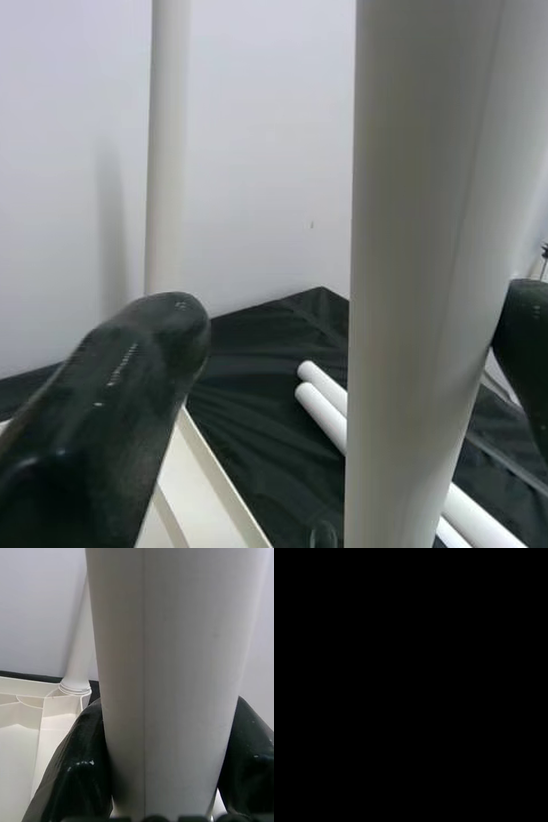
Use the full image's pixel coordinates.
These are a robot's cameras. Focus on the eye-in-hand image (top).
<question>how far away is pixel (138, 404) from the leg at (439, 227)
a) 5 cm b) 8 cm c) 3 cm</question>
<answer>a)</answer>
<question>Guess how far the leg at (439, 227) is from the lens.
a) 3 cm b) 2 cm c) 13 cm d) 7 cm</question>
<answer>d)</answer>
<question>Which of pixel (138, 404) or pixel (394, 519) is the shorter distance from the camera?
a) pixel (394, 519) b) pixel (138, 404)</question>
<answer>b)</answer>
<question>Looking at this photo, what's the depth of pixel (160, 214)?
a) 44 cm b) 10 cm c) 5 cm d) 22 cm</question>
<answer>a)</answer>
<question>Check whether the distance from the camera to pixel (223, 520) exceeds 19 cm.
a) Yes b) No</question>
<answer>a)</answer>
<question>Is pixel (403, 148) less than 4 cm from the camera?
a) Yes b) No</question>
<answer>b)</answer>
<question>Which is farther from the spot the photo was taken from, pixel (428, 311) or pixel (285, 418)?
a) pixel (428, 311) b) pixel (285, 418)</question>
<answer>b)</answer>
<question>Between pixel (223, 520) and pixel (160, 214), how far is it?
a) 102 cm b) 53 cm c) 27 cm</question>
<answer>c)</answer>
